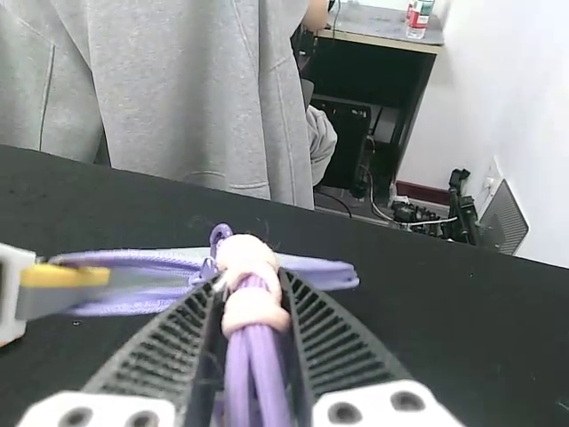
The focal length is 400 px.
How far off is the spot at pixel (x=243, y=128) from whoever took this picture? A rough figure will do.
64 centimeters
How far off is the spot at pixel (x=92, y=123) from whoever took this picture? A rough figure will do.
70 centimeters
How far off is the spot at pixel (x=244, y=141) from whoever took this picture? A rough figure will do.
65 centimeters
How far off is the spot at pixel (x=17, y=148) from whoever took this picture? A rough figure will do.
49 centimeters
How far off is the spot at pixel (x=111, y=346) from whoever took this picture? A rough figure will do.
31 centimeters
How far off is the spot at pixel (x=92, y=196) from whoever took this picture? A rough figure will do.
44 centimeters
